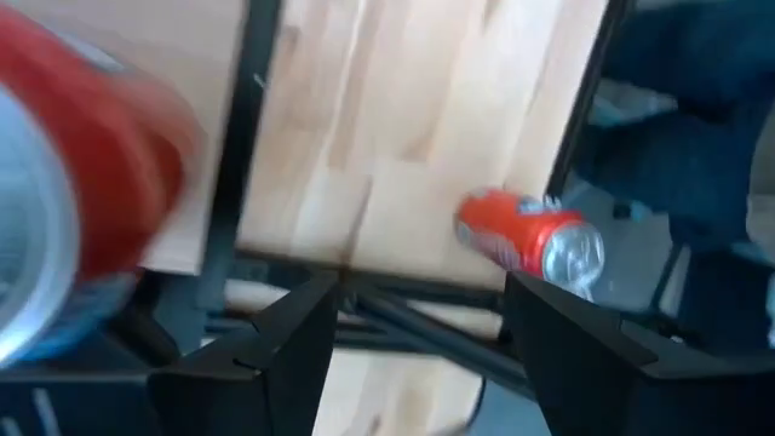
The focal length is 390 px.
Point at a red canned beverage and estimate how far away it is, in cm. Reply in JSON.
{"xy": [537, 237], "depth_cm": 28.4}
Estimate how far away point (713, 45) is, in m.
0.670
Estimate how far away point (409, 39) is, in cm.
33.0
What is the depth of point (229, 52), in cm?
16.2
